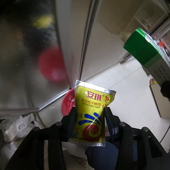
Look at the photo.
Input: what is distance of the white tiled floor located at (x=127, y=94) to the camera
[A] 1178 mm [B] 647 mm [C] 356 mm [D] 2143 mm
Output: [B]
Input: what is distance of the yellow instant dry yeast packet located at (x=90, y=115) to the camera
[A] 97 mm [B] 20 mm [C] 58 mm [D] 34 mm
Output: [A]
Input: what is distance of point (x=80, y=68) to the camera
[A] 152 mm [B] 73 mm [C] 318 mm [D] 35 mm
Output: [C]
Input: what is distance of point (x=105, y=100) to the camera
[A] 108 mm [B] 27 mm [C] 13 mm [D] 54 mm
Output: [A]
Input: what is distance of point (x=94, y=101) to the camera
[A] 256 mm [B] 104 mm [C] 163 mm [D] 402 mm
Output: [B]
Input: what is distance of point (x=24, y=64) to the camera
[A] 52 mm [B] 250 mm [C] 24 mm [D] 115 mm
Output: [D]
